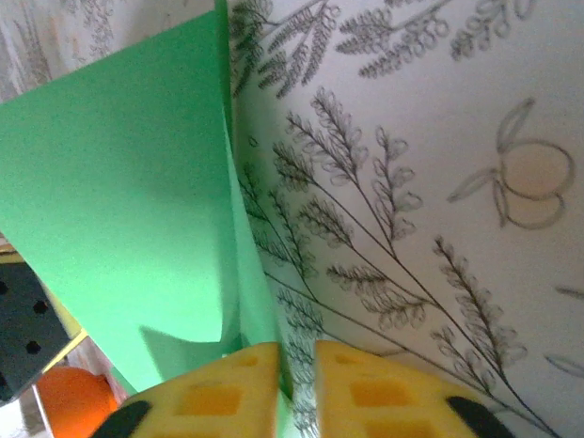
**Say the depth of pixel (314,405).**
approximately 11.1 cm

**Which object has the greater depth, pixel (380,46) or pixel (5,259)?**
pixel (5,259)

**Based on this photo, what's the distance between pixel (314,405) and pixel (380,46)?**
approximately 9.9 cm

